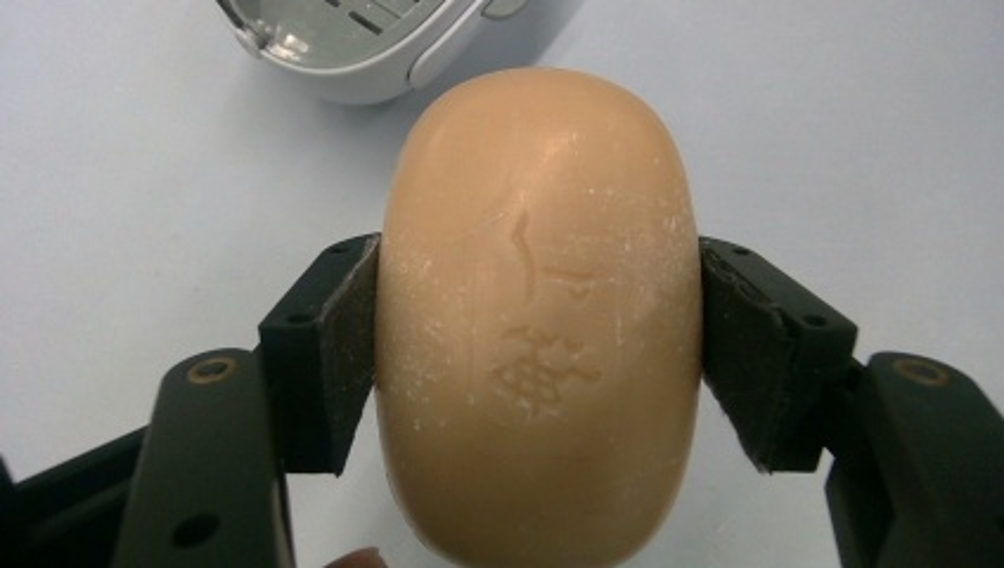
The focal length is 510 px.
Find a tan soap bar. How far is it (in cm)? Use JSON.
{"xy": [538, 289], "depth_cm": 7.4}
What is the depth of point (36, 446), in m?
0.183
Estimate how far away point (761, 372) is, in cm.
7.7
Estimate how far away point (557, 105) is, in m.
0.082
